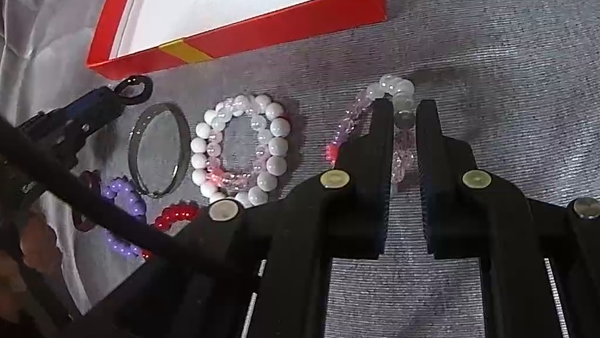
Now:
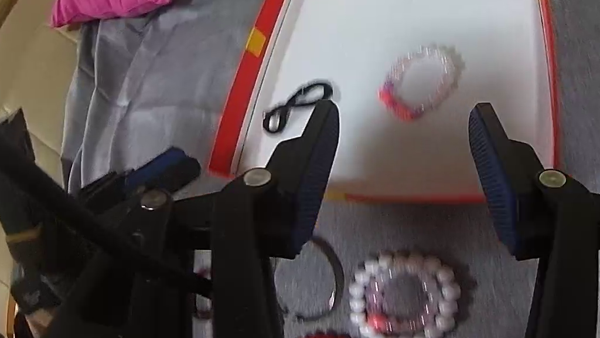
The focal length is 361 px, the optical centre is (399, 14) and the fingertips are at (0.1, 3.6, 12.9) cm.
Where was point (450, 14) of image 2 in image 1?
out of view
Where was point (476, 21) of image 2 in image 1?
out of view
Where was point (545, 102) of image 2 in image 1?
out of view
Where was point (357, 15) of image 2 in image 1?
out of view
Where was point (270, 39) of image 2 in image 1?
out of view
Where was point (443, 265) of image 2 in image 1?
[273, 102]
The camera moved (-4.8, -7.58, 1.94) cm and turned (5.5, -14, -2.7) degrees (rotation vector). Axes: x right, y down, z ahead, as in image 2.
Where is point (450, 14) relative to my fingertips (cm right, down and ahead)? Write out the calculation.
Match in image 1: out of view, so can't triangulate
Depth by eye ~ 26.9 cm
Right of the camera = (x - centre x) * depth / focal length = (450 - 399) * 26.9 / 361 = 3.8 cm
Down from the camera = (y - centre y) * depth / focal length = (14 - 14) * 26.9 / 361 = 0.0 cm
Offset = (right, down, depth) - fingertips = (3.8, 0.0, 26.9) - (0.1, 3.6, 12.9) = (3.7, -3.6, 14.0) cm
Would the fingertips close on that exact spot? no
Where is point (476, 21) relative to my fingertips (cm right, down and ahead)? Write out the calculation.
Match in image 1: out of view, so can't triangulate
Depth by eye ~ 25.4 cm
Right of the camera = (x - centre x) * depth / focal length = (476 - 399) * 25.4 / 361 = 5.4 cm
Down from the camera = (y - centre y) * depth / focal length = (21 - 14) * 25.4 / 361 = 0.5 cm
Offset = (right, down, depth) - fingertips = (5.4, 0.5, 25.4) - (0.1, 3.6, 12.9) = (5.3, -3.1, 12.5) cm
Would the fingertips close on that exact spot? no
